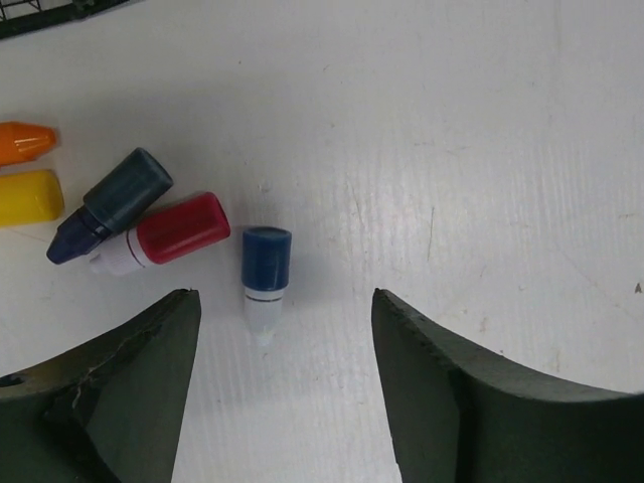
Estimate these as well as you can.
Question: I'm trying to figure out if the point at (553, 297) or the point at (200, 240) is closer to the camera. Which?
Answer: point at (200, 240)

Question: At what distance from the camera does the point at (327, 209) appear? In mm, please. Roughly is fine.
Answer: 196

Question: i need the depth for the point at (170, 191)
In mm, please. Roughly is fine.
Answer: 186

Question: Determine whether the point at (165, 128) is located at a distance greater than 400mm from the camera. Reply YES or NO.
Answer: NO

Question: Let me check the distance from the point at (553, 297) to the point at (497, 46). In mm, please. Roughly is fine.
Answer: 118

